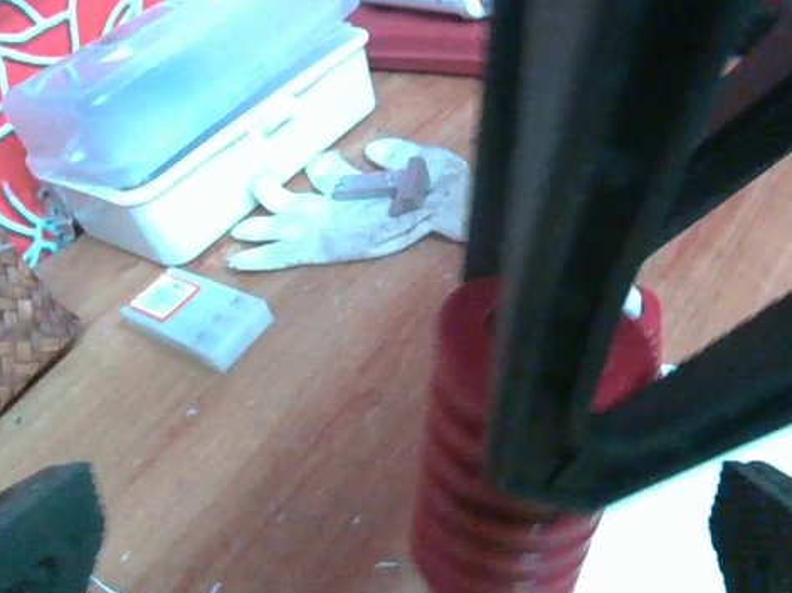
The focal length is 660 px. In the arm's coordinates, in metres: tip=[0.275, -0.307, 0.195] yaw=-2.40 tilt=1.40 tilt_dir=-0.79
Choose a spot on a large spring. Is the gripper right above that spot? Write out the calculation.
Large spring: pixel (506, 523)
Where the gripper would land: (411, 509)
Gap right in the picture: about 0.014 m
Gap up in the picture: about -0.007 m
Picture right, in the arm's axes = (cos(yaw), sin(yaw)) = (cos(-2.40), sin(-2.40)) = (-0.737, -0.675)
Picture up, in the arm's axes = (-sin(yaw), cos(yaw)) = (0.675, -0.737)
Move = gap right * picture right + gap up * picture up = 0.014 * (-0.737, -0.675) + (-0.007) * (0.675, -0.737) = (-0.015, -0.004) m
Goal = tip + move = (0.275, -0.307) + (-0.015, -0.004) = (0.260, -0.311) m
Length of the move = sqrt((-0.015)^2 + (-0.004)^2) = 0.016 m
Lined up (within 0.02 m)? 0.016 < 0.02, so yes
